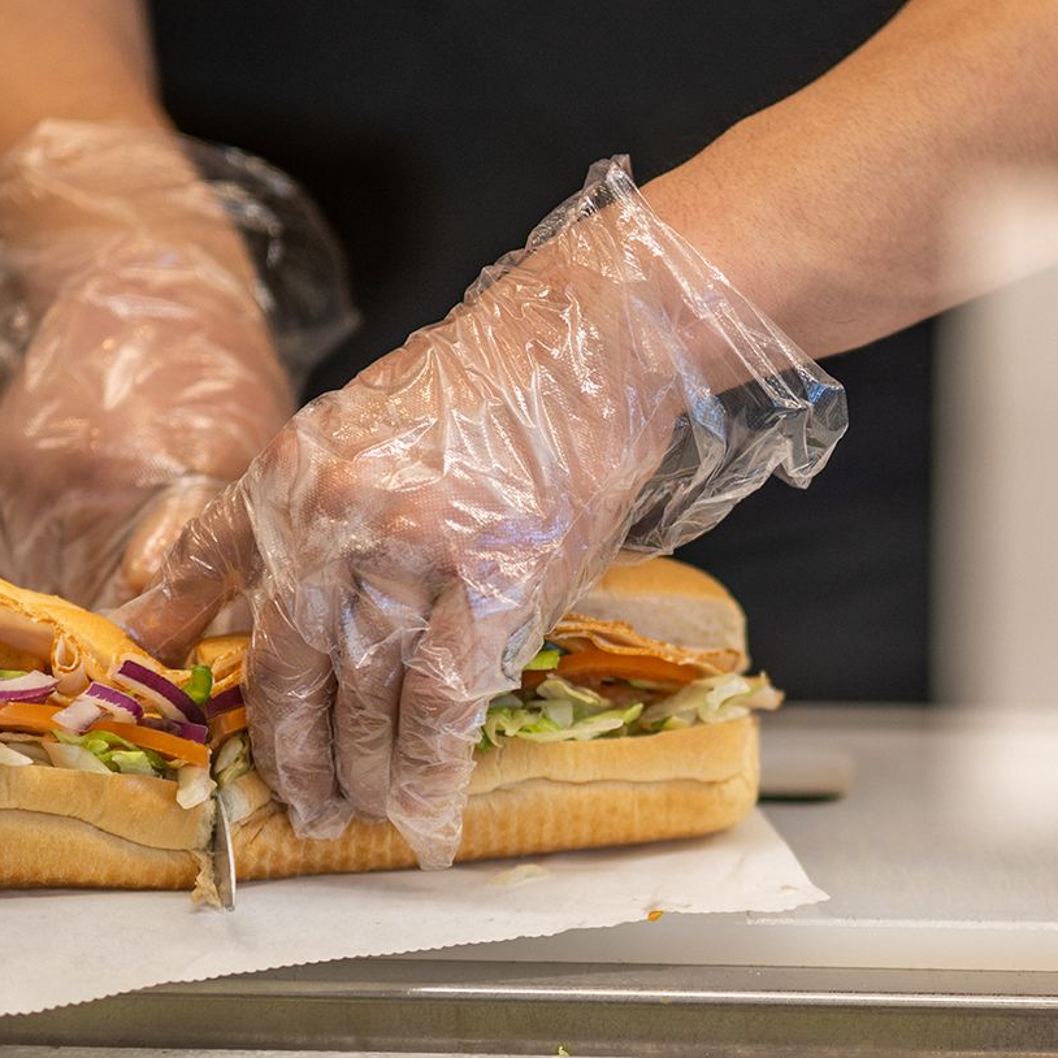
| the sub sandwich z distance from camera (inches) | 38.5 |
